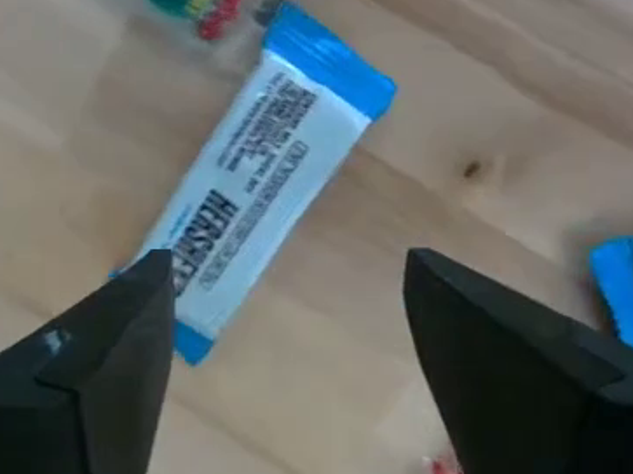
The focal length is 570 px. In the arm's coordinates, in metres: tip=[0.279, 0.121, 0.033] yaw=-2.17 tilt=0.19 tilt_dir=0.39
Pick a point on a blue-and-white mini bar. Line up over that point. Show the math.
Blue-and-white mini bar: pixel (258, 204)
Spot straight below the gripper: (317, 213)
Error right in the picture ≈ -0.014 m
Error up in the picture ≈ 0.005 m
Picture right, in the arm's axes = (cos(yaw), sin(yaw)) = (cos(-2.17), sin(-2.17)) = (-0.564, -0.826)
Picture up, in the arm's axes = (-sin(yaw), cos(yaw)) = (0.826, -0.564)
Move = error right × picture right + error up × picture up = -0.014 × (-0.564, -0.826) + 0.005 × (0.826, -0.564) = (0.012, 0.009) m
New position = tip + move = (0.279, 0.121) + (0.012, 0.009) = (0.291, 0.130) m
Distance to move = √(0.012² + 0.009²) = 0.015 m
Lined up to begin with (within 0.02 m)? 0.015 < 0.02, so yes
